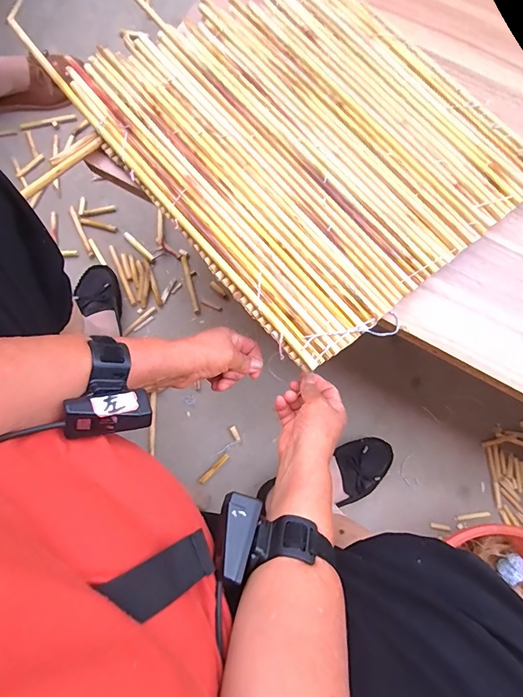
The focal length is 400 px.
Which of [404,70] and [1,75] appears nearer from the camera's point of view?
[404,70]

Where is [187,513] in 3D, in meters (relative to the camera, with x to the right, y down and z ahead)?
(-0.061, 0.134, 0.333)

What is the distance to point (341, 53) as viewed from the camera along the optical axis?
0.46 m

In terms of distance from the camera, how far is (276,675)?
28.0 centimetres

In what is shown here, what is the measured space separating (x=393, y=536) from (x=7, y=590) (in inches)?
14.06

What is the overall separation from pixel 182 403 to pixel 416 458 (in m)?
0.42

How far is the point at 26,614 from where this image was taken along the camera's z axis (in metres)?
0.19

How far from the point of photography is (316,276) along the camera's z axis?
43.5cm

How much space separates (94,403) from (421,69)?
518mm

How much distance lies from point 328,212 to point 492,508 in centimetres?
56.4

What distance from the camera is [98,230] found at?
746 mm

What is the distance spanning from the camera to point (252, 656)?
11.57 inches

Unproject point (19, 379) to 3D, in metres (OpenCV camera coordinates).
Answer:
(-0.189, 0.023, 0.312)

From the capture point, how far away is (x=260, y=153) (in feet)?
1.49

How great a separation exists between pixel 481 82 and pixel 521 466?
59.7cm

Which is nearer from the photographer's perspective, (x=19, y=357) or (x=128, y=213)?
(x=19, y=357)

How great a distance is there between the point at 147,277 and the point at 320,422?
454 millimetres

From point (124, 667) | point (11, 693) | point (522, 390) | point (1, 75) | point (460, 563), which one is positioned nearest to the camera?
point (11, 693)

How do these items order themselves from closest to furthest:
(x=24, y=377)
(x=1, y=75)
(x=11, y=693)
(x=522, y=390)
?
(x=11, y=693) → (x=24, y=377) → (x=522, y=390) → (x=1, y=75)

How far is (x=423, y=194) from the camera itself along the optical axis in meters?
0.44

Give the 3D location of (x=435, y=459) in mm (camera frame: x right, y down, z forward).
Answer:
(297, 189, 698)

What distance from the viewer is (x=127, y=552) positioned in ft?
0.90

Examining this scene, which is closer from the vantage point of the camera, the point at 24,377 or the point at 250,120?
the point at 24,377
